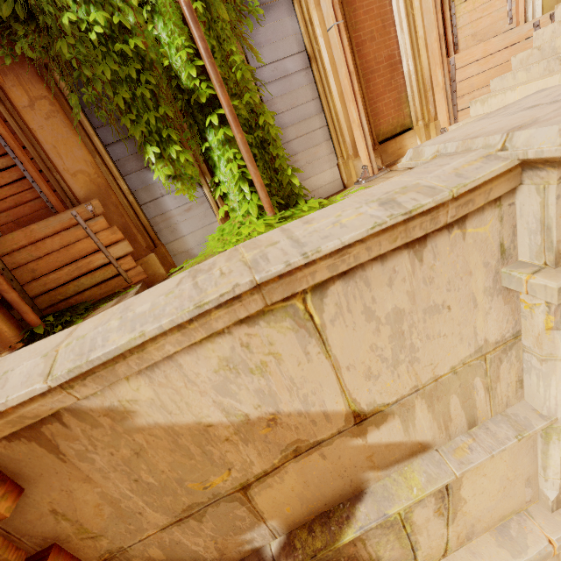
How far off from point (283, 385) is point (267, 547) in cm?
71

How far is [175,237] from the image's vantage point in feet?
18.5

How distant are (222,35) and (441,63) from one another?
453 centimetres

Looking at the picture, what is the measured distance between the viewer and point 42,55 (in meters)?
4.04

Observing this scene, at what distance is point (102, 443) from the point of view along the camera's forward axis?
739mm

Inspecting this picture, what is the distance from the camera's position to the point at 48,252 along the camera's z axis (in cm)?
477

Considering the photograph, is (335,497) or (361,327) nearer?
(361,327)

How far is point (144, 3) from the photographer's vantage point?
4176 millimetres

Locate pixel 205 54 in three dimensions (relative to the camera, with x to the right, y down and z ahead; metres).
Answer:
(-1.11, -3.35, 4.16)

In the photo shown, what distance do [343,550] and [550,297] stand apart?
117 cm

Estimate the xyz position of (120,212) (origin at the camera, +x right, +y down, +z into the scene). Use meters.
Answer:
(-2.85, -1.21, 5.00)

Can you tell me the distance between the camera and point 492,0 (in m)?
5.50

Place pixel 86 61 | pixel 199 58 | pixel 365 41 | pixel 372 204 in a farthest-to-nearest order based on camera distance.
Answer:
pixel 365 41 > pixel 199 58 > pixel 86 61 > pixel 372 204

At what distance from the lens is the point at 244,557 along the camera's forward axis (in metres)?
1.03

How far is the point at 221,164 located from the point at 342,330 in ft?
16.3

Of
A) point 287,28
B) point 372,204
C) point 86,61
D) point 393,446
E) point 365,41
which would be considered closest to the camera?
point 372,204

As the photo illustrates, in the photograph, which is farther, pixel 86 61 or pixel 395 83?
pixel 395 83

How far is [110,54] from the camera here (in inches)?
164

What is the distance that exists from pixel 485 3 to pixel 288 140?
15.3ft

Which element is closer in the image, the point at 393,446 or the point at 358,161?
the point at 393,446

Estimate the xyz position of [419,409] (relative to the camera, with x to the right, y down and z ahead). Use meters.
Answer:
(0.50, 0.46, 1.00)

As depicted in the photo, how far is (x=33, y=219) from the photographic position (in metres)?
4.77

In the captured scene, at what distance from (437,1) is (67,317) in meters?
9.05
